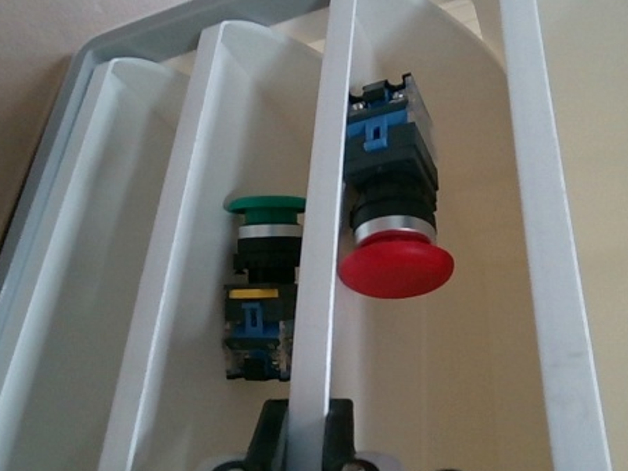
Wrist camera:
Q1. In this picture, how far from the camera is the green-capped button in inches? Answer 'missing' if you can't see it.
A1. 9 inches.

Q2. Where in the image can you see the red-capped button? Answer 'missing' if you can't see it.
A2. (392, 263)

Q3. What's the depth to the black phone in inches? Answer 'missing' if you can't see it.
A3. missing

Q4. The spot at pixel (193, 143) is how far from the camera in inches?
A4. 9 inches.

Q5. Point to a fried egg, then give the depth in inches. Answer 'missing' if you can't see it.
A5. missing

